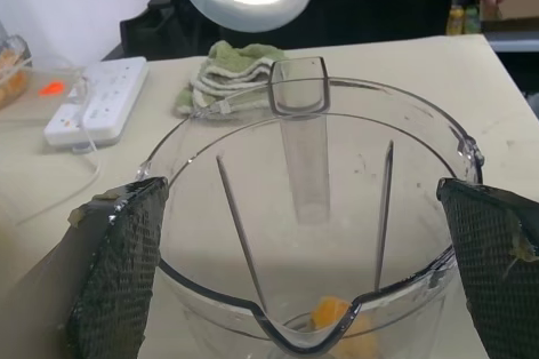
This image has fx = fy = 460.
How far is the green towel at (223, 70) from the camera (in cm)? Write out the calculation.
Actual span ≈ 13.7 cm
Opposite edges: (187, 85), (277, 48)
Span in the image = sqrt((277 - 187)^2 + (85 - 48)^2) = 97 px
Depth = focal length * actual span / span in the image = 460 * 13.7 / 97 = 65.0 cm
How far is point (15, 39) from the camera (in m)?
0.70
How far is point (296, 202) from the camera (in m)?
0.25
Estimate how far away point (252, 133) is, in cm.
22.8
